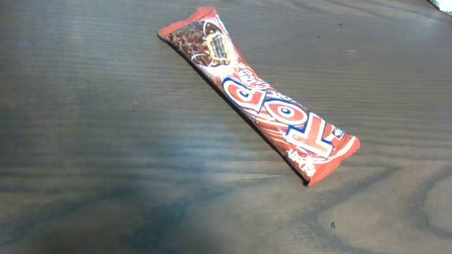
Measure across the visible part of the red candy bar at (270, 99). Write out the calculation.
Physical size ≈ 16.2 cm
Opposite edges: (189, 18), (336, 165)
Size in the image = √((336 − 189)² + (165 − 18)²) = 208 px
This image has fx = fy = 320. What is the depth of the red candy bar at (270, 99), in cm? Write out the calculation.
Depth = focal length × physical size / size in the image = 320 × 16.2 / 208 = 24.9 cm
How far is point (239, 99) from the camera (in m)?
0.238
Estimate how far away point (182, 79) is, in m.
0.249
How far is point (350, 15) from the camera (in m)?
0.342
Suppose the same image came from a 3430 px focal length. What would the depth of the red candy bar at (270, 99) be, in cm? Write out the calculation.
Depth = focal length × physical size / size in the image = 3430 × 16.2 / 208 = 267.1 cm
